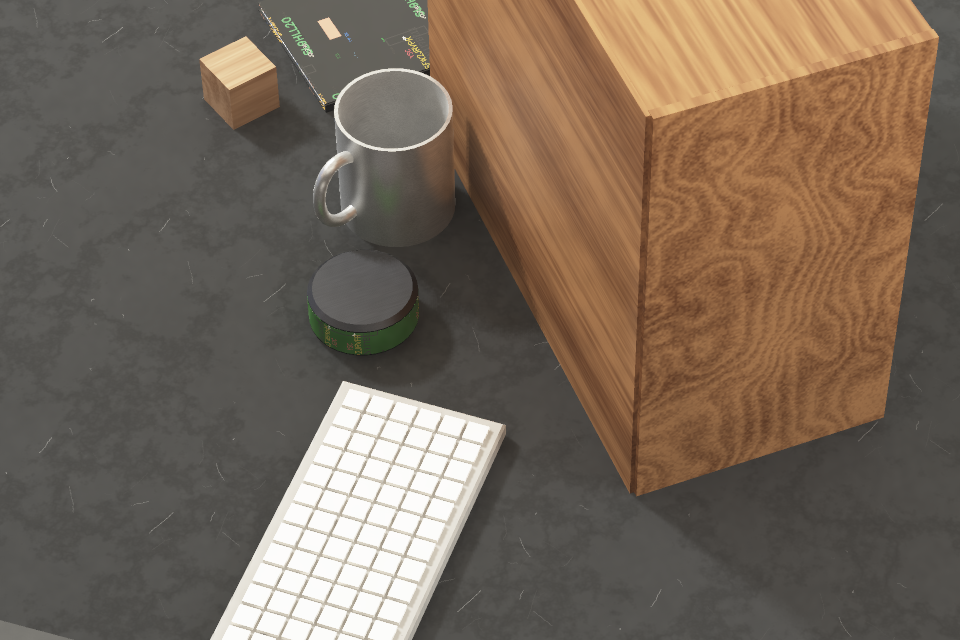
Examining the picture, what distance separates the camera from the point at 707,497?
208.3 centimetres

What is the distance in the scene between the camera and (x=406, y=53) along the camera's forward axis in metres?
2.39

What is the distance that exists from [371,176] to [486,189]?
0.311ft

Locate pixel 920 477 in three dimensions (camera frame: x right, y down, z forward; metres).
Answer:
(0.323, 0.115, 2.093)

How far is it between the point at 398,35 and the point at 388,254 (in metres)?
0.28

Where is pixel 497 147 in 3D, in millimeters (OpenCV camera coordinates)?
(13, -131, 2163)

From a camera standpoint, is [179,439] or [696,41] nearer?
[696,41]

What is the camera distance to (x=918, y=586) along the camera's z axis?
2028mm

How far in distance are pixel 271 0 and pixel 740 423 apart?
62.2 centimetres

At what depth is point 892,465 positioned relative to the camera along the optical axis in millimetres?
2101

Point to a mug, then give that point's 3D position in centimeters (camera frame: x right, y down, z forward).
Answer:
(387, 178), at (-7.1, -10.9, 219.5)

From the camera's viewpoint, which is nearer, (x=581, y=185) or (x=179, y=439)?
(x=581, y=185)

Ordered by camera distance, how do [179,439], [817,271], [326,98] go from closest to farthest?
[817,271]
[179,439]
[326,98]

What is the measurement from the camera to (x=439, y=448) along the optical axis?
209.5 centimetres

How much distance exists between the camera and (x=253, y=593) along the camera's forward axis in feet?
6.60

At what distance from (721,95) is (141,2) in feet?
2.58

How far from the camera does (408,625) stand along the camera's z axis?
1.99m

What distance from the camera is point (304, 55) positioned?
2.39 meters
